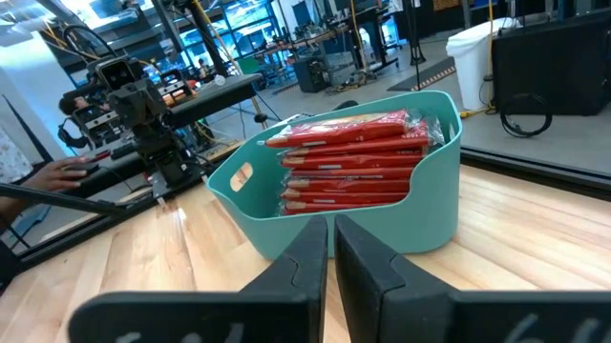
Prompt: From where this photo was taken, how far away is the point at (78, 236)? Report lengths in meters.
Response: About 0.637 meters.

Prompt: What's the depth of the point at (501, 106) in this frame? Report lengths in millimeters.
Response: 2099 millimeters from the camera.

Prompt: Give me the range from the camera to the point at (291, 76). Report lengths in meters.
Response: 5.458 meters.

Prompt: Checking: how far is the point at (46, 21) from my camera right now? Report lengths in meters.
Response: 4.223 meters or so.

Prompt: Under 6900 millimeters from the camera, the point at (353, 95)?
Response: yes

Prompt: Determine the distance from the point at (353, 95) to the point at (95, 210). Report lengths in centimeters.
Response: ~371.0 centimeters

